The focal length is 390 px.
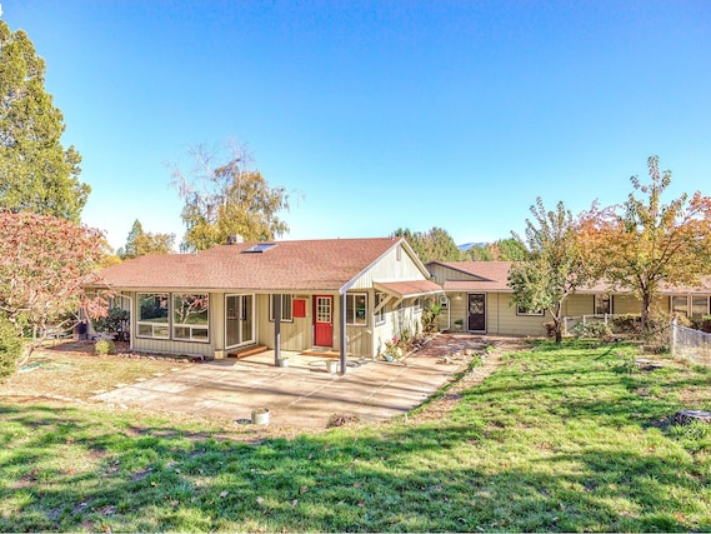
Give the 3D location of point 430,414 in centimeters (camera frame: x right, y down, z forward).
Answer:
(144, 286, 758)

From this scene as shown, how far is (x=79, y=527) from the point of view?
3.46 meters

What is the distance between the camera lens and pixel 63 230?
34.8ft

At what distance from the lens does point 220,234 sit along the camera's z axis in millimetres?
28249

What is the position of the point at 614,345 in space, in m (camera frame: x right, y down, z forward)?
(9.12, 2.78, 14.00)

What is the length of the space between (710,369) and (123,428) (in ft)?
39.5

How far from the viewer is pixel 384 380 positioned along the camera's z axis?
11054 mm

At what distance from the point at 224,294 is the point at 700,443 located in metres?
12.5

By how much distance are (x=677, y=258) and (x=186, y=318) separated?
18003mm

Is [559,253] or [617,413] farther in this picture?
[559,253]

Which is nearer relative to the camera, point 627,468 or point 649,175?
point 627,468

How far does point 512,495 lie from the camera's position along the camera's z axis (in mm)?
4044

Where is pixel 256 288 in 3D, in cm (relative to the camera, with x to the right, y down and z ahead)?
(-316, 68, 1238)

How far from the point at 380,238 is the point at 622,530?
48.3 ft

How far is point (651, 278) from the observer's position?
14761 millimetres

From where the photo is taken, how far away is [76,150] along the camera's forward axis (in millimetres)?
18778

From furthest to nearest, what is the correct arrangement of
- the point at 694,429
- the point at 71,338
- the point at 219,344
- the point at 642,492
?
the point at 71,338
the point at 219,344
the point at 694,429
the point at 642,492

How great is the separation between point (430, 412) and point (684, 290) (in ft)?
56.6

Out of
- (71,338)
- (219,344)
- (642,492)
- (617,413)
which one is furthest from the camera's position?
(71,338)

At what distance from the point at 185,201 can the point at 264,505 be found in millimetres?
30280

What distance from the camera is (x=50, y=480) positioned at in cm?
431

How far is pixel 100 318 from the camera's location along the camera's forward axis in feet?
55.4

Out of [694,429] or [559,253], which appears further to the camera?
[559,253]
